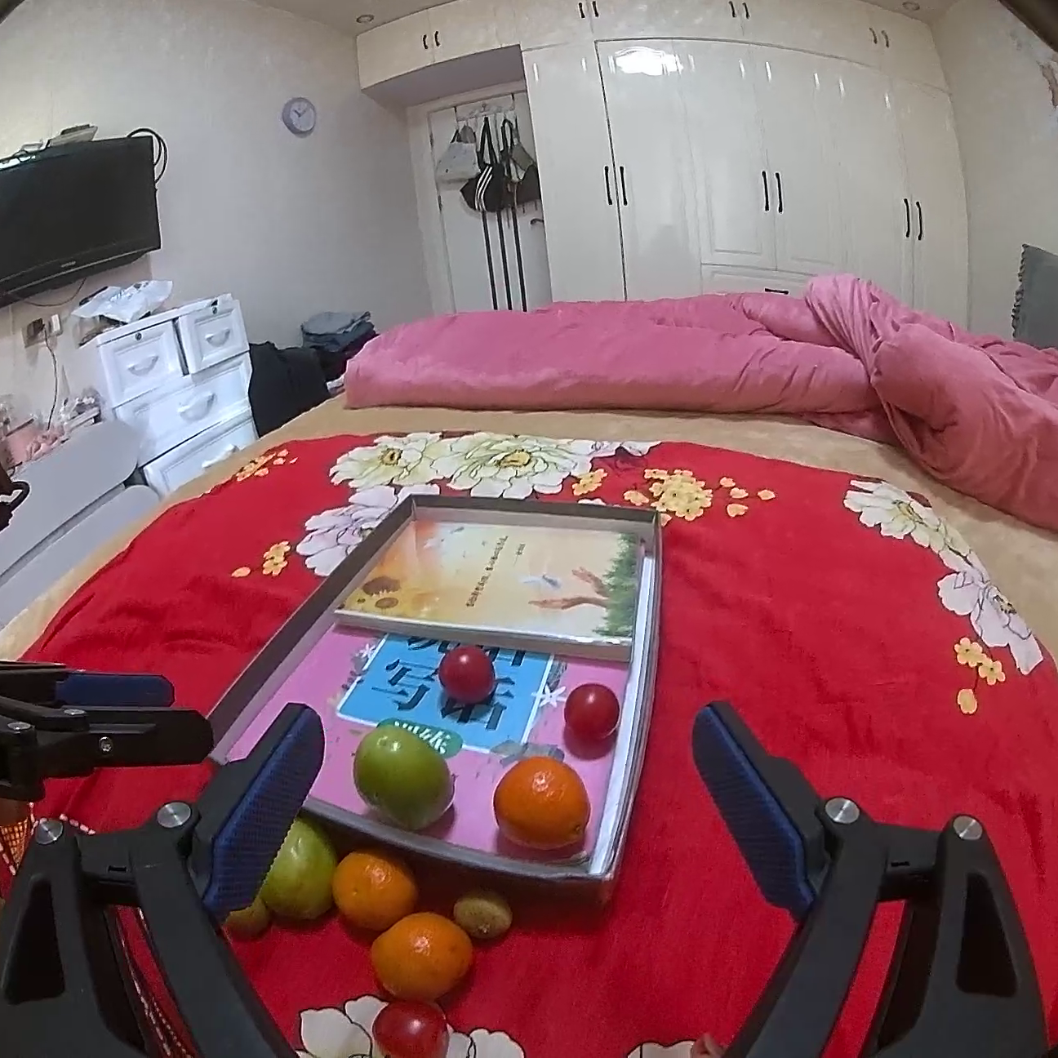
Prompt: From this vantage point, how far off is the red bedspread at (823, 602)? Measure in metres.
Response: 0.299 m

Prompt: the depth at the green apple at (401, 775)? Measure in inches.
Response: 7.4 in

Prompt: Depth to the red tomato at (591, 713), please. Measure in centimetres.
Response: 23.9 cm

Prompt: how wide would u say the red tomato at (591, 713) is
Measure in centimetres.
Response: 2.8 cm

